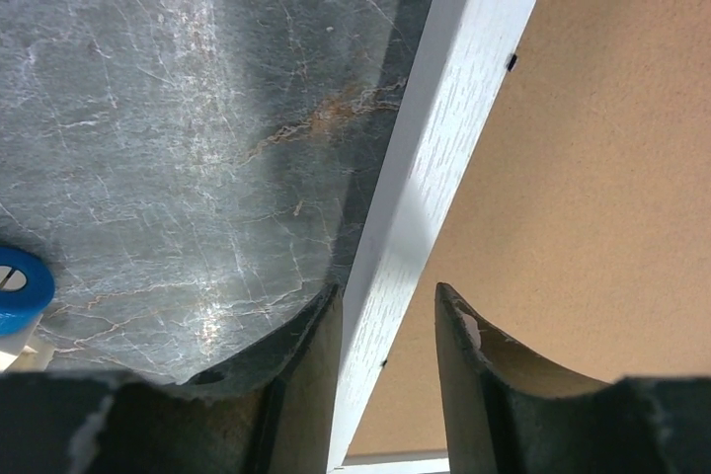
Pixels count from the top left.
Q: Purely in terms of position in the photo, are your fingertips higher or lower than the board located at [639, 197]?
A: Lower.
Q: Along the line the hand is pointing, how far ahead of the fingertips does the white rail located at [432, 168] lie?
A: 1.3 cm.
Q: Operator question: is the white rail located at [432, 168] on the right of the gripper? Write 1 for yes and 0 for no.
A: 1
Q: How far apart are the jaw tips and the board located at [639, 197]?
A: 10.6 cm.
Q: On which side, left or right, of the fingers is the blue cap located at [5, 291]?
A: Left.
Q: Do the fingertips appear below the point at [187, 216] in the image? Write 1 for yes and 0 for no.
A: 1.
